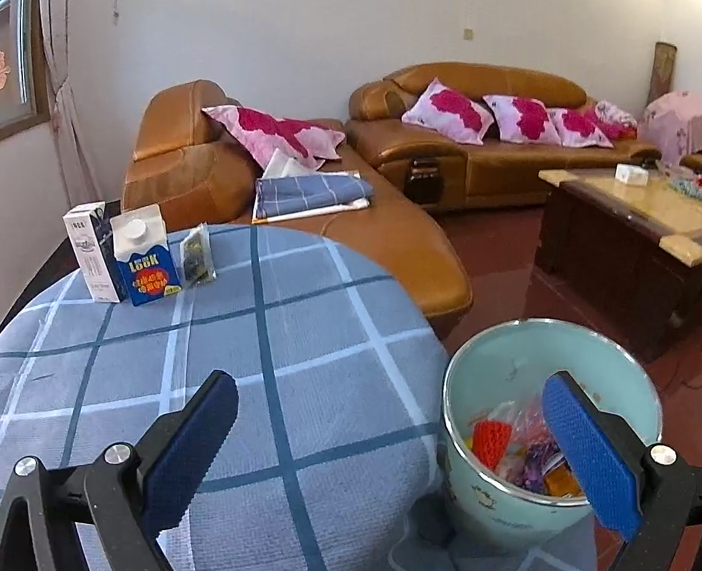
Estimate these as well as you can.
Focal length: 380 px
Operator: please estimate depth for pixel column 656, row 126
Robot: Close to 2.52m.
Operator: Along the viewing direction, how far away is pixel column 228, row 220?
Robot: Pixel column 228, row 220 sits about 1.21m away.
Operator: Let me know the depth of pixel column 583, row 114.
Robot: Its depth is about 2.35m.
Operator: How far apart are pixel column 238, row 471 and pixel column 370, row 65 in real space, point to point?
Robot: I'd say 2.70m.
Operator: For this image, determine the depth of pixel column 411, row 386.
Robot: It's about 0.31m away.
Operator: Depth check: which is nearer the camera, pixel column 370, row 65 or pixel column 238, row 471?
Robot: Pixel column 238, row 471 is the nearer one.
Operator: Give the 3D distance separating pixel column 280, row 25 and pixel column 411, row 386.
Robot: I'd say 2.59m.
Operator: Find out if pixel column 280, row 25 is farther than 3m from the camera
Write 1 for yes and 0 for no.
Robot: 0
